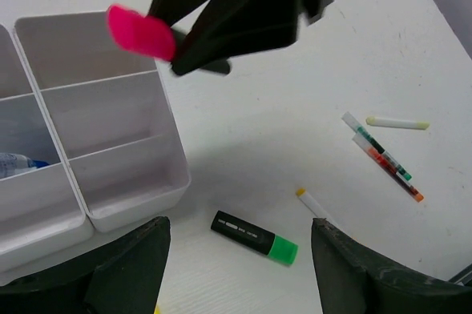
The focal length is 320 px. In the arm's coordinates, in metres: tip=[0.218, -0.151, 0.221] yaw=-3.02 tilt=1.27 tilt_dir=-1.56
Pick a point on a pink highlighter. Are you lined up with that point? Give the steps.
Pink highlighter: pixel (145, 35)
Spot straight below the gripper: (178, 271)
Error right in the picture ≈ -0.055 m
Error up in the picture ≈ 0.099 m
Picture right, in the arm's axes = (cos(yaw), sin(yaw)) = (cos(-3.02), sin(-3.02)) = (-0.993, -0.121)
Picture up, in the arm's axes = (-sin(yaw), cos(yaw)) = (0.121, -0.993)
Move = error right × picture right + error up × picture up = -0.055 × (-0.993, -0.121) + 0.099 × (0.121, -0.993) = (0.067, -0.092) m
New position = tip + move = (0.218, -0.151) + (0.067, -0.092) = (0.285, -0.243) m
Length of the move = √(0.067² + (-0.092)²) = 0.114 m
Lined up (within 0.02 m)? 0.114 ≥ 0.02, so no
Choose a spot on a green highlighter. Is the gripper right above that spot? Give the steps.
Green highlighter: pixel (262, 241)
Spot straight below the gripper: (178, 271)
Error right in the picture ≈ 0.090 m
Error up in the picture ≈ 0.035 m
Picture right, in the arm's axes = (cos(yaw), sin(yaw)) = (cos(-3.02), sin(-3.02)) = (-0.993, -0.121)
Picture up, in the arm's axes = (-sin(yaw), cos(yaw)) = (0.121, -0.993)
Move = error right × picture right + error up × picture up = 0.090 × (-0.993, -0.121) + 0.035 × (0.121, -0.993) = (-0.085, -0.046) m
New position = tip + move = (0.218, -0.151) + (-0.085, -0.046) = (0.133, -0.197) m
Length of the move = √((-0.085)² + (-0.046)²) = 0.097 m
Lined up (within 0.02 m)? 0.097 ≥ 0.02, so no
